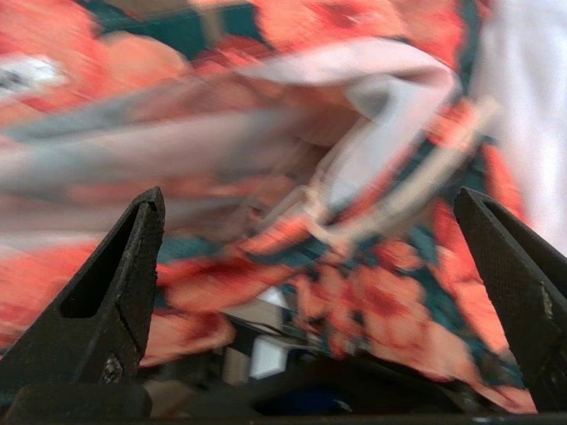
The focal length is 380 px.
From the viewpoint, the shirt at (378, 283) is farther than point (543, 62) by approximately 13.6 centimeters.
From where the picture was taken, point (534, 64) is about 27.4 centimeters away.
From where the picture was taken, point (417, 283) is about 37.7 centimeters away.
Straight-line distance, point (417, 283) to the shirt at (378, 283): 4.3 centimeters.
